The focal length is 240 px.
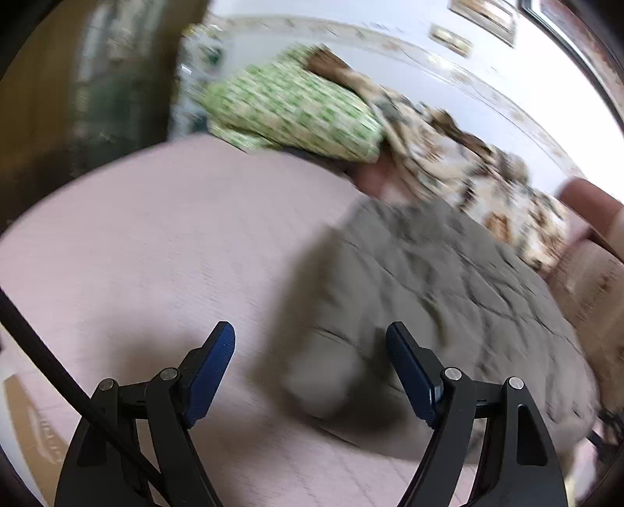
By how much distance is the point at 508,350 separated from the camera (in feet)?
0.433

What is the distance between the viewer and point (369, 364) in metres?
0.117

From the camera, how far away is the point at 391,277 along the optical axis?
0.580 ft

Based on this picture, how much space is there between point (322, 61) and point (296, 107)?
263 millimetres

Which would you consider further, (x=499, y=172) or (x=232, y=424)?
(x=499, y=172)

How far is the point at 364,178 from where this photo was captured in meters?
0.653

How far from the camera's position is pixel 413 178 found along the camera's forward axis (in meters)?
0.579

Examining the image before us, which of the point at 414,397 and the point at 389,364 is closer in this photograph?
the point at 414,397

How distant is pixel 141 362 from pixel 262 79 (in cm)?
72.3

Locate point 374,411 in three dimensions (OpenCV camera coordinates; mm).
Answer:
(34, 80, 107)

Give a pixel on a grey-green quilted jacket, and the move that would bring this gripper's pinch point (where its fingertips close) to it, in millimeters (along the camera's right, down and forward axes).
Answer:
(436, 296), offset (98, -6, 36)

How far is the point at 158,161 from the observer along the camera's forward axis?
425 mm

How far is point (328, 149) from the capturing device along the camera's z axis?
577mm

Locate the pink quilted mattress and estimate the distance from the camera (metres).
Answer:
(147, 242), 0.233 metres

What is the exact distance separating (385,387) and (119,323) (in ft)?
0.672

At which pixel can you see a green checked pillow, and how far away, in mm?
(288,113), 531 mm

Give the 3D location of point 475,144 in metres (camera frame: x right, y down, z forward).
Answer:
(0.551, -0.387, 0.594)

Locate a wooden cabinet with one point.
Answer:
(90,78)

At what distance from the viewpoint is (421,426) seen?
0.321ft

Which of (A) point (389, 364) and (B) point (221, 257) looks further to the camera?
(B) point (221, 257)

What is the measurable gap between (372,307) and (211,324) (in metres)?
0.132
